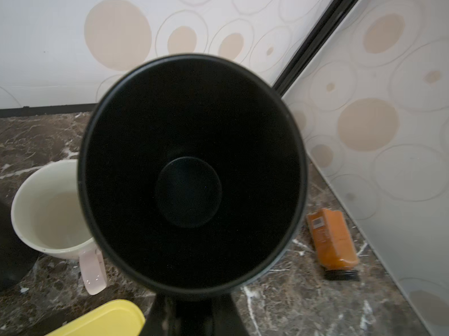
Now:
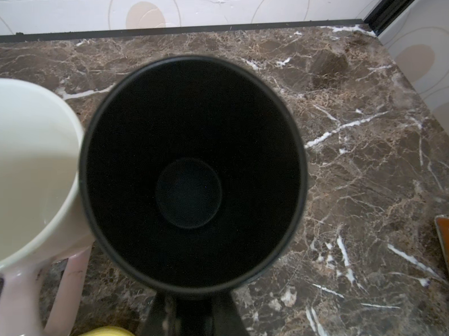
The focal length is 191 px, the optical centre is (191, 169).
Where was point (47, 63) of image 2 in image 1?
[54, 130]
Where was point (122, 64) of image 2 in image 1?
hidden
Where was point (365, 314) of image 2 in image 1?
[270, 275]
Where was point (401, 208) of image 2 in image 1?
hidden
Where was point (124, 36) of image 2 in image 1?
hidden
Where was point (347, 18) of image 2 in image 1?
hidden
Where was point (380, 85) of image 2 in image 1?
hidden
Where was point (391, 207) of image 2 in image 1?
hidden
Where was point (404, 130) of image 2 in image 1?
hidden
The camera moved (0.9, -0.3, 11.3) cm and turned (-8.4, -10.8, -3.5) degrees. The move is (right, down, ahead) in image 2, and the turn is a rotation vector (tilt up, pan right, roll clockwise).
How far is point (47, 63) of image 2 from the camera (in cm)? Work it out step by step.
Match in image 1: (54, 130)
Lens distortion: small, but non-square pixels can throw off triangulation
Depth by eye ≈ 21.8 cm
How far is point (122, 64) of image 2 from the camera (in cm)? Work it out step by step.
Match in image 1: hidden, so can't triangulate
Depth by eye ≈ 23.1 cm
